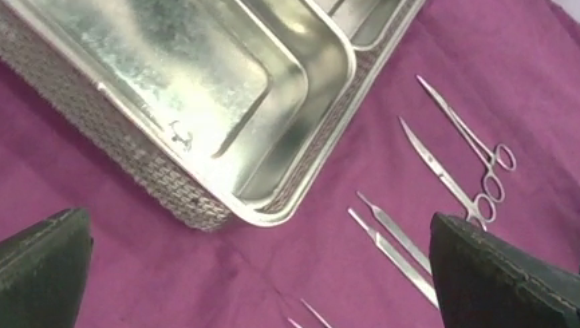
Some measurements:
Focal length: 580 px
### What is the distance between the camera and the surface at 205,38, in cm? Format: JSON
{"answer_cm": 38.8}

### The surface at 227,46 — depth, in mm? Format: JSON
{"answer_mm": 397}

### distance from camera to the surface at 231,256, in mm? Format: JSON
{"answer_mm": 358}

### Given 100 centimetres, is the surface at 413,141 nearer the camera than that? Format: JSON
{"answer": true}

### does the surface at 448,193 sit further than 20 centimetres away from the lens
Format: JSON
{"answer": true}

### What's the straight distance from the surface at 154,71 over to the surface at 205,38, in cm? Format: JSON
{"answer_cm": 4.8}

